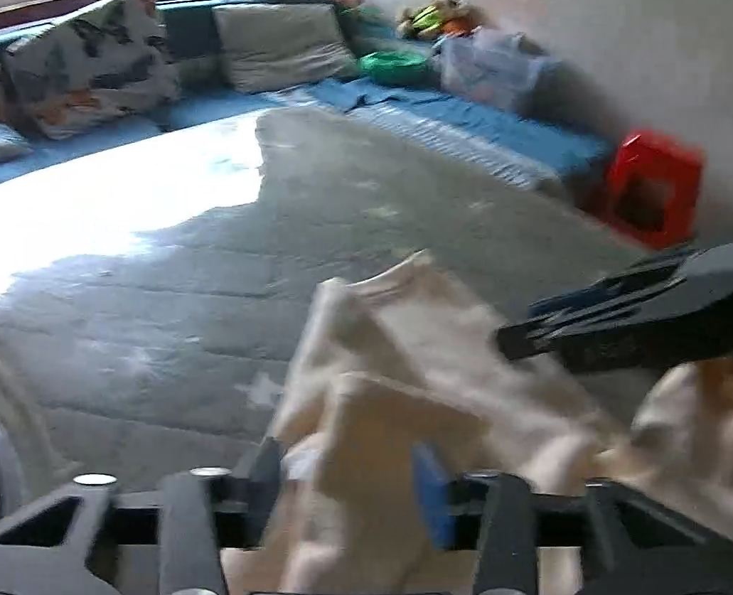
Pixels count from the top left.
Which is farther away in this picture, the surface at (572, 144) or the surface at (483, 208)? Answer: the surface at (572, 144)
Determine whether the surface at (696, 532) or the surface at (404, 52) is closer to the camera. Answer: the surface at (696, 532)
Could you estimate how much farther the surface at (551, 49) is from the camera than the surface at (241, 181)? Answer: 1.467m
